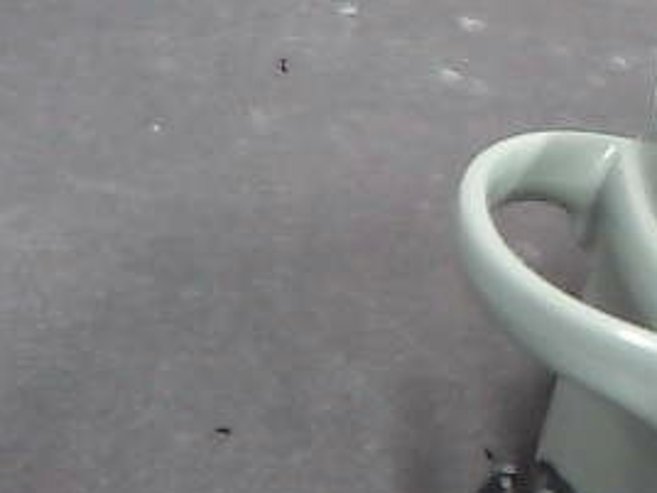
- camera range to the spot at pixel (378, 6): 59 centimetres
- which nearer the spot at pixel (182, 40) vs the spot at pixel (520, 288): the spot at pixel (520, 288)
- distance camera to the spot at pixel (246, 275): 38 centimetres
